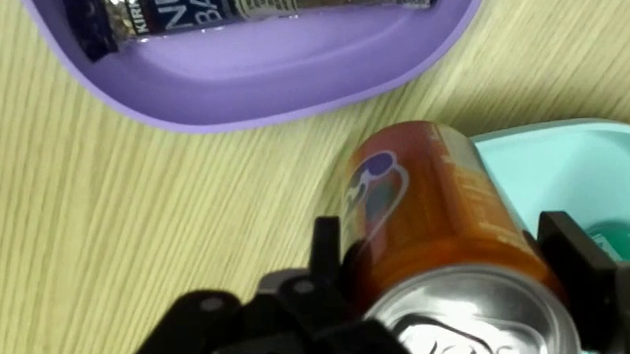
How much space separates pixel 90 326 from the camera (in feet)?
1.135

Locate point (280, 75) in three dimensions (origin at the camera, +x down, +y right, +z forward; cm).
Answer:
(-4.6, -1.6, 26.7)

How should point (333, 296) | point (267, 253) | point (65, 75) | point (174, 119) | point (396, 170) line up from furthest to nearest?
1. point (267, 253)
2. point (65, 75)
3. point (174, 119)
4. point (396, 170)
5. point (333, 296)

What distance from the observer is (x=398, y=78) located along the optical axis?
0.786 ft

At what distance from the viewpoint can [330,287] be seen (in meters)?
0.121

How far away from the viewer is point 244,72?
0.885 feet

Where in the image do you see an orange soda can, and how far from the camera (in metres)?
(432, 192), 0.149 metres

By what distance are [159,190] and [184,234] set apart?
28 millimetres

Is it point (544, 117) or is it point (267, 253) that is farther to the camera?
point (267, 253)

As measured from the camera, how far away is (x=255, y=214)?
30.8 cm

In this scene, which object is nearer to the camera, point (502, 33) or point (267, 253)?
point (502, 33)

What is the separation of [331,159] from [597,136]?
12.9 cm

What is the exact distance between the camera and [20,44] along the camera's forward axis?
10.65 inches

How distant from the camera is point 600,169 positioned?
0.286 m

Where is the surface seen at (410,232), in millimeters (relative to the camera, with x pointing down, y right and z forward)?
(13, 23, 136)

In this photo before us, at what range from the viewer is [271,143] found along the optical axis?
0.948 ft

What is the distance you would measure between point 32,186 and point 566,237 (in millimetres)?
263

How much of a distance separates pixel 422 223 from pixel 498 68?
15.7cm
